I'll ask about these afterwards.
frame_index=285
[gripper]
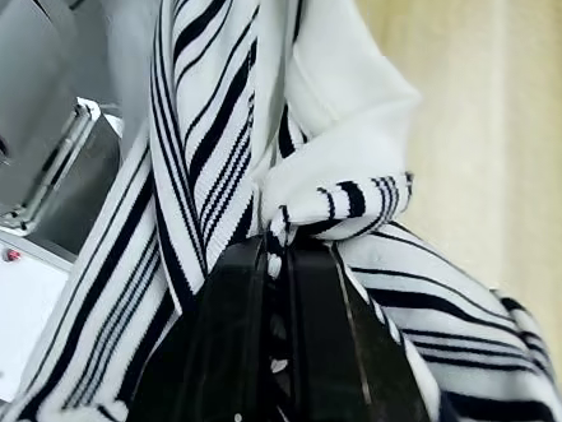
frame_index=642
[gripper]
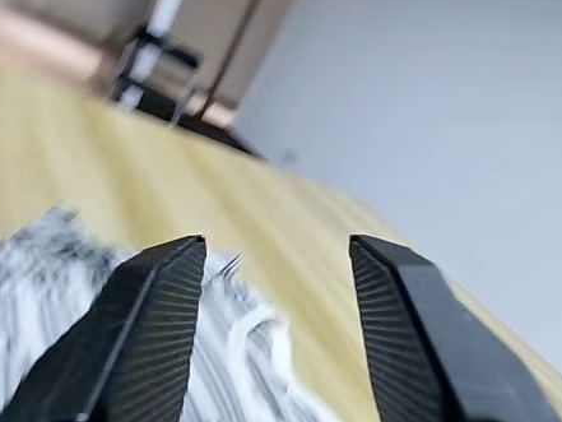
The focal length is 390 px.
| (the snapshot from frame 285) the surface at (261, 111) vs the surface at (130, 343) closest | The surface at (130, 343). |
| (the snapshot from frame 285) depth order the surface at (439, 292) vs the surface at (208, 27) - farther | The surface at (208, 27). |
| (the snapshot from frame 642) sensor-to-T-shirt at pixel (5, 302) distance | 10 in. |
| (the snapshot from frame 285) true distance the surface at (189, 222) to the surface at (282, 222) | 1 in. |
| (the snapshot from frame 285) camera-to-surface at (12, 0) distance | 7 in. |
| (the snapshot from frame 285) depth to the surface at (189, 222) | 4 in. |
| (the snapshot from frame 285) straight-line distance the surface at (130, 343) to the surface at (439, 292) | 3 in. |
